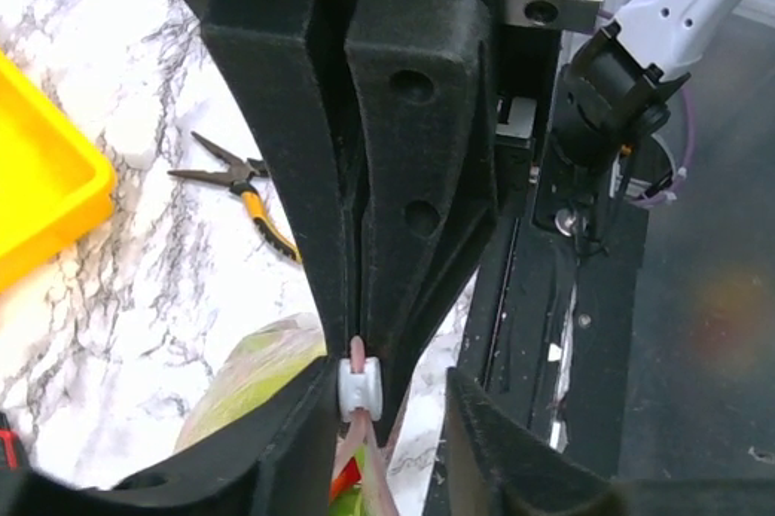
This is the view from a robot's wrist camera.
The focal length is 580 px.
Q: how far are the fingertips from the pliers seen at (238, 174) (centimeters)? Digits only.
41.1
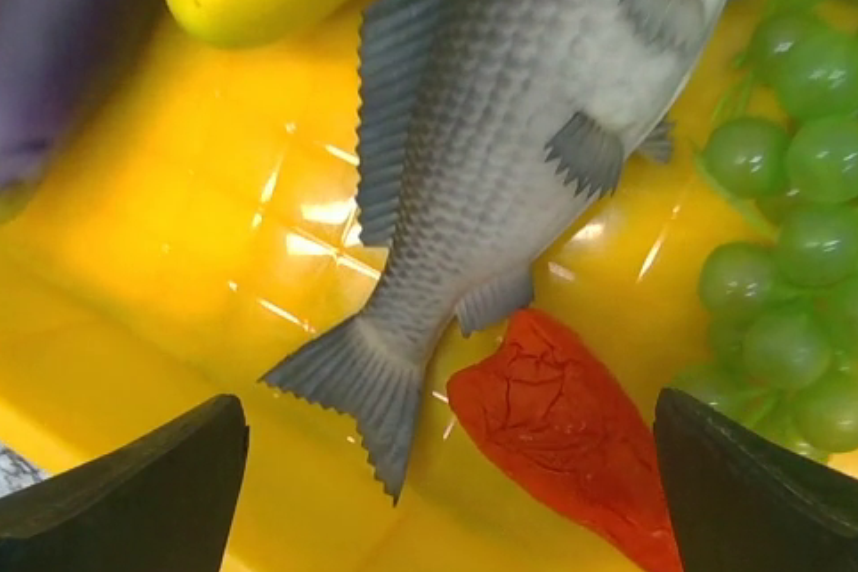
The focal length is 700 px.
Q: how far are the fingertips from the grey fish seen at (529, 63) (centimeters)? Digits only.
7.7
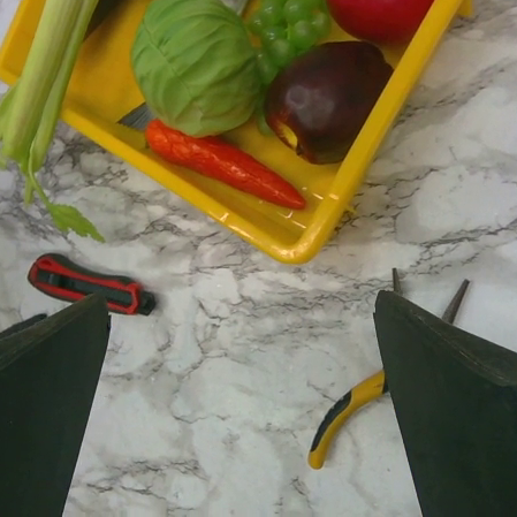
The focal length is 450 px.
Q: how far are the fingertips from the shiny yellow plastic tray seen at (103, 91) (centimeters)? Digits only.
37.2
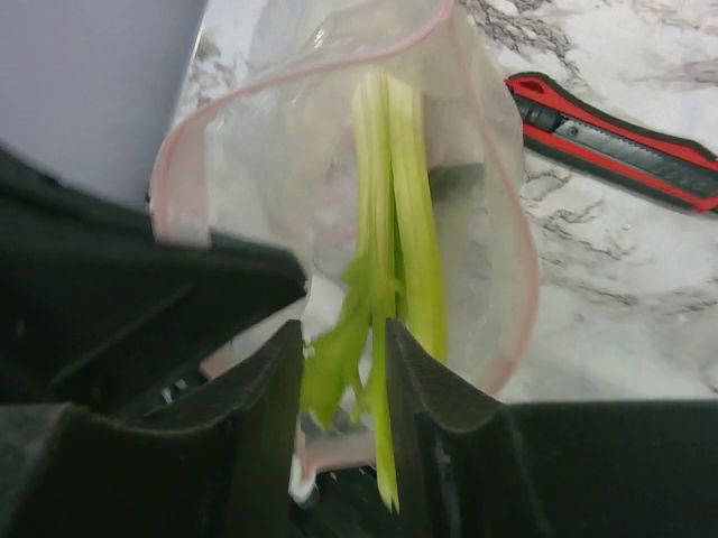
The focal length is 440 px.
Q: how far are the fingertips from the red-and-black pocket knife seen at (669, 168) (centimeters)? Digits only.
20.2
